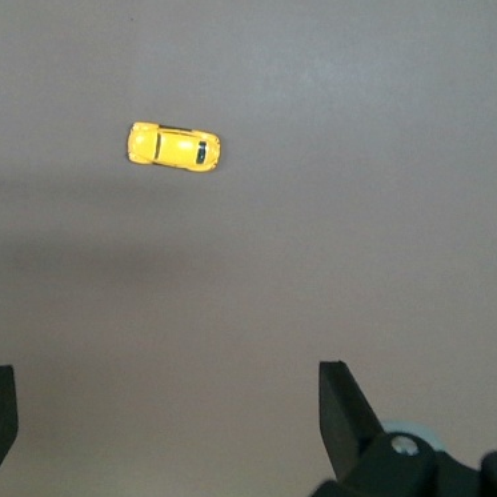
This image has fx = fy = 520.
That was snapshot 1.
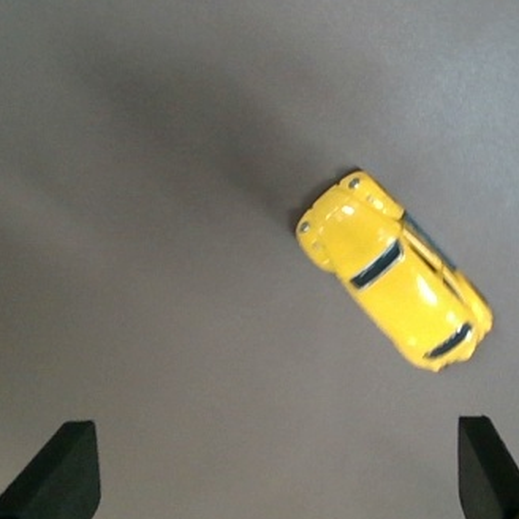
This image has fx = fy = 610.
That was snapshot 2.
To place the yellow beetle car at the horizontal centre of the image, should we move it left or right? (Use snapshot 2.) left
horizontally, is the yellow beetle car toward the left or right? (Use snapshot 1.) left
